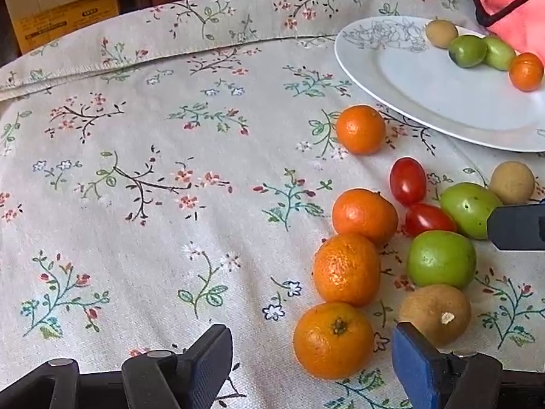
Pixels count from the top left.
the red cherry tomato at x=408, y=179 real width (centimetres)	2.0
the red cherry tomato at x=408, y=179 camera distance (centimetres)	23.8
